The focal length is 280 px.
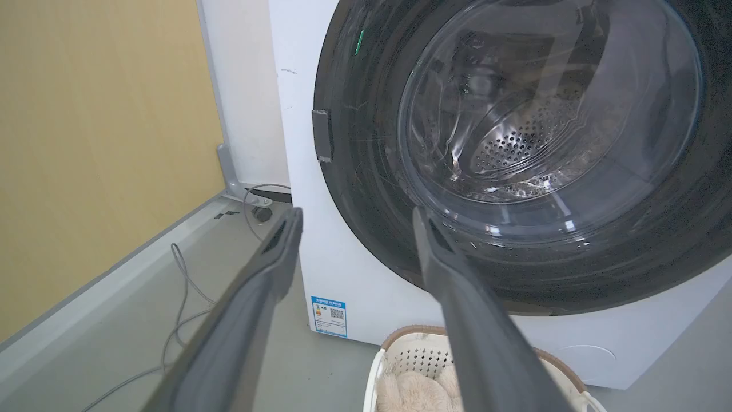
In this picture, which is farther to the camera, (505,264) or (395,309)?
(395,309)

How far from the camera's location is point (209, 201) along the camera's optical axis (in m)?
0.991

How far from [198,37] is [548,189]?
97.9cm

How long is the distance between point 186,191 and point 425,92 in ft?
2.780

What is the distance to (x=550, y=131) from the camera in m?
0.343

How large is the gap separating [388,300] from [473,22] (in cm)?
42.2

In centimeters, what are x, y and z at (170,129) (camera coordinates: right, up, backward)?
(-55.1, 20.2, -78.9)

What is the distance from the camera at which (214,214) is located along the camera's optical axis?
104.4 cm

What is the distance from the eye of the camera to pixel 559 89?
316 mm

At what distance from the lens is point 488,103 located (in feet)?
1.120

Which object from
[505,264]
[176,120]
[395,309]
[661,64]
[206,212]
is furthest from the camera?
[206,212]

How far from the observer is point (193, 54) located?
2.654 feet

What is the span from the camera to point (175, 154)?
0.819m

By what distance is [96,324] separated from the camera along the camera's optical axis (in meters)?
0.638

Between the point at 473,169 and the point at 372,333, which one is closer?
the point at 473,169

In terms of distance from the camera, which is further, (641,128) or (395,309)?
(395,309)

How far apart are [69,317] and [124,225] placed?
24.0cm

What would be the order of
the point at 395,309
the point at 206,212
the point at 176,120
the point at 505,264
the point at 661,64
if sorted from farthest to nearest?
the point at 206,212, the point at 176,120, the point at 395,309, the point at 505,264, the point at 661,64

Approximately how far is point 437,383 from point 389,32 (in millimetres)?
492

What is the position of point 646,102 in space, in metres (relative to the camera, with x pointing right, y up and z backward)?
(0.313, 0.107, -0.289)

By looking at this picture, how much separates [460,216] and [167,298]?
2.478 feet

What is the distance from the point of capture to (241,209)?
108.5 cm

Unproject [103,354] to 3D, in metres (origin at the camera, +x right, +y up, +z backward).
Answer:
(-0.560, -0.335, -0.576)
